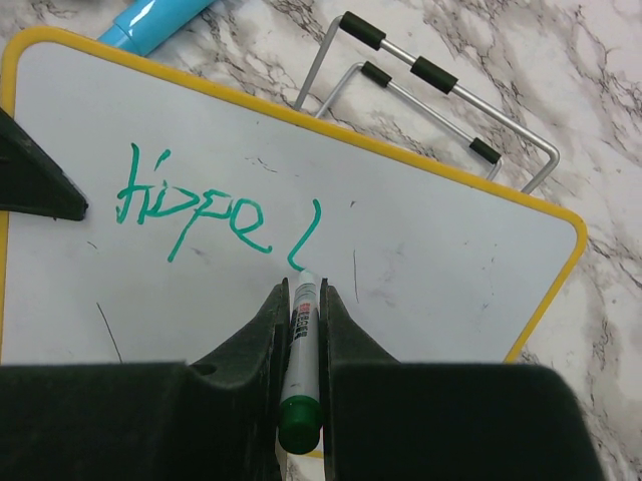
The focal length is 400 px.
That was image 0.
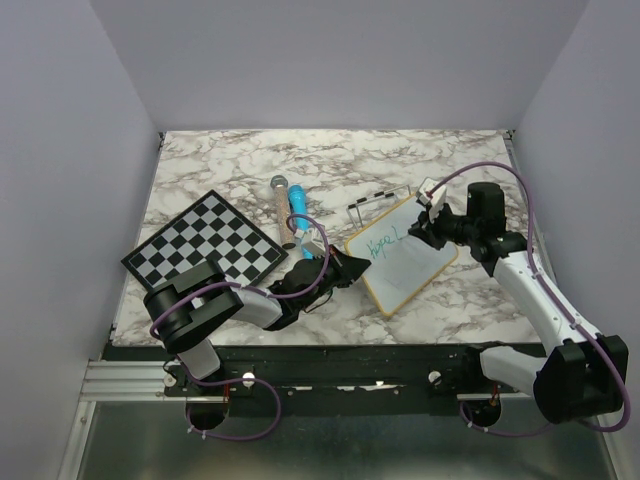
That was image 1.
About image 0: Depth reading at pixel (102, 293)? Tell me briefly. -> Around 202 millimetres.
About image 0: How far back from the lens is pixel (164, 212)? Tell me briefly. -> Roughly 191 millimetres from the viewpoint.
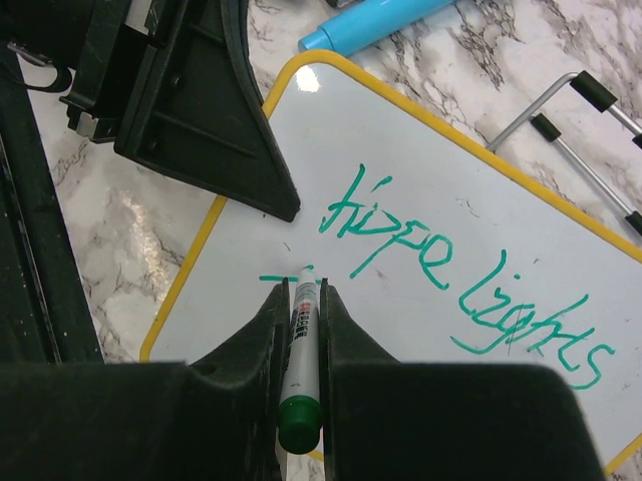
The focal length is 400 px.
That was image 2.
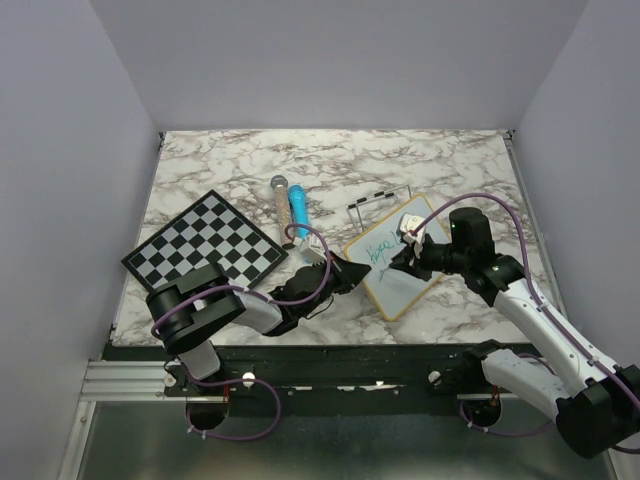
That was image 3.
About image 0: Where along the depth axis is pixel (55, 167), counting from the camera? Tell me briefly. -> About 176 millimetres.
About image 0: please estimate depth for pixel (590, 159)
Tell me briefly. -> Looks like 354 millimetres.
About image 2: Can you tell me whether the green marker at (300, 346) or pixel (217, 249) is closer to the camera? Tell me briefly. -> I'd say the green marker at (300, 346).
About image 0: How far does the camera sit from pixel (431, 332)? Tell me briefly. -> Around 233 millimetres.
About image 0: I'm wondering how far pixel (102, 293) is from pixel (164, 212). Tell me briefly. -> 56 millimetres or so.
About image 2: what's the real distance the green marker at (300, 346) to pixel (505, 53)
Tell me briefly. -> About 362 millimetres, straight-line.
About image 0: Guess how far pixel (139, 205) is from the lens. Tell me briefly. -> The depth is 189 millimetres.
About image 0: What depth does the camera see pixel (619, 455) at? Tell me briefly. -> It's about 30 millimetres away.
